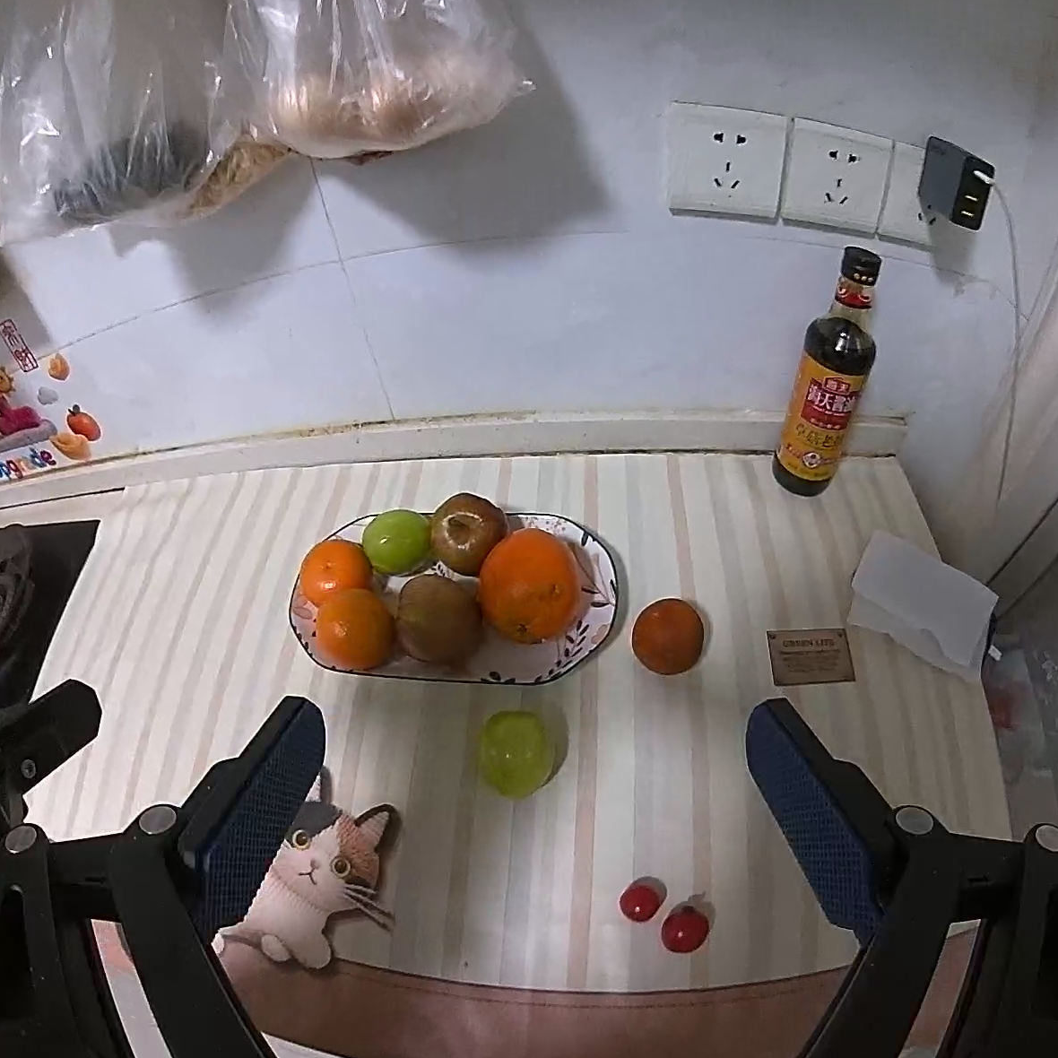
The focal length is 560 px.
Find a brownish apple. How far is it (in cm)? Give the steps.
Position in the image: (470, 524)
Edge pixels: (442, 562), (486, 500)
Size in the image = sqrt((486 - 442)^2 + (562 - 500)^2) = 76 px
Actual size: about 5.9 cm
Distance = focal length * actual size / size in the image = 560 * 5.9 / 76 = 43.5 cm
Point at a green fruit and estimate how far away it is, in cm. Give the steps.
Position in the image: (394, 541)
Edge pixels: (361, 542), (429, 542)
Size in the image = 429 - 361 = 68 px
Actual size: about 5.7 cm
Distance = focal length * actual size / size in the image = 560 * 5.7 / 68 = 46.9 cm
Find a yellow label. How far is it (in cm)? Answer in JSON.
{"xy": [823, 399], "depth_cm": 40.4}
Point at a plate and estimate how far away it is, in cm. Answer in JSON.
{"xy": [499, 662], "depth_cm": 41.2}
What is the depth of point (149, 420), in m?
0.533
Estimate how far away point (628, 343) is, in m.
0.458
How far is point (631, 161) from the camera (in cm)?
32.0
